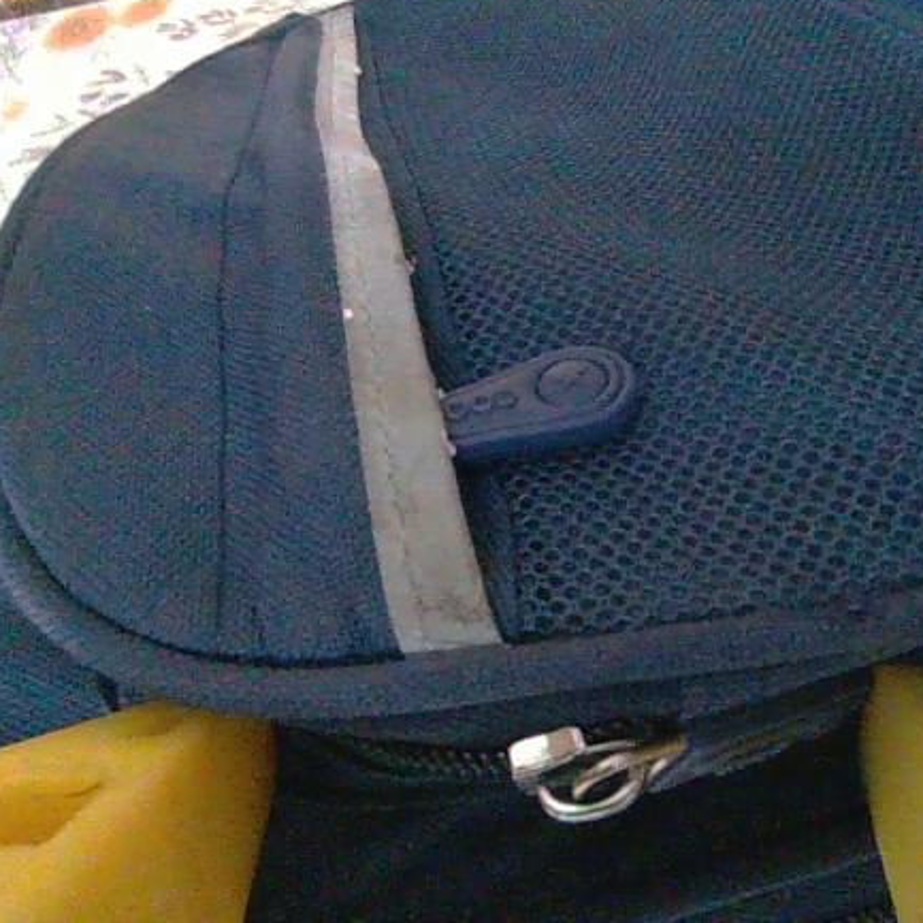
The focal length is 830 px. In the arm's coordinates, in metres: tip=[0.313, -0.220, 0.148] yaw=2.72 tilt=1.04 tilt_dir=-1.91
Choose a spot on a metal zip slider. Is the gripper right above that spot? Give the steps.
Metal zip slider: at (595, 770)
Where the gripper would land: (564, 716)
Offset right in the picture ≈ 0.003 m
Offset up in the picture ≈ -0.007 m
Picture right, in the arm's axes = (cos(yaw), sin(yaw)) = (cos(2.72), sin(2.72)) = (-0.912, 0.409)
Picture up, in the arm's axes = (-sin(yaw), cos(yaw)) = (-0.409, -0.912)
Move = offset right × picture right + offset up × picture up = 0.003 × (-0.912, 0.409) + (-0.007) × (-0.409, -0.912) = (0.000, 0.008) m
Goal = tip + move = (0.313, -0.220) + (0.000, 0.008) = (0.313, -0.212) m
Distance to move = √(0.000² + 0.008²) = 0.008 m
Lined up (within 0.02 m)? 0.008 < 0.02, so yes
